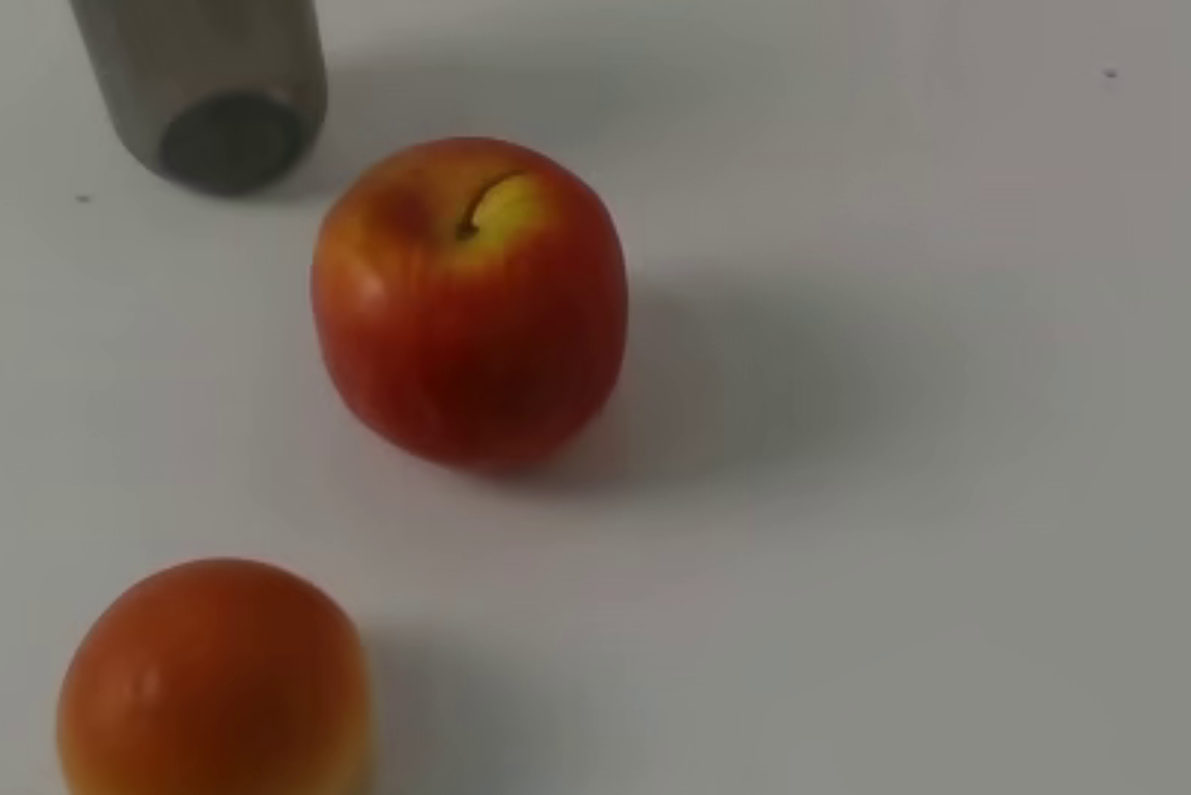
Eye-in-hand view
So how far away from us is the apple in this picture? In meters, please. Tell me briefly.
The camera is separated from the apple by 0.413 m.
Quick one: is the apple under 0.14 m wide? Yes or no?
Yes.
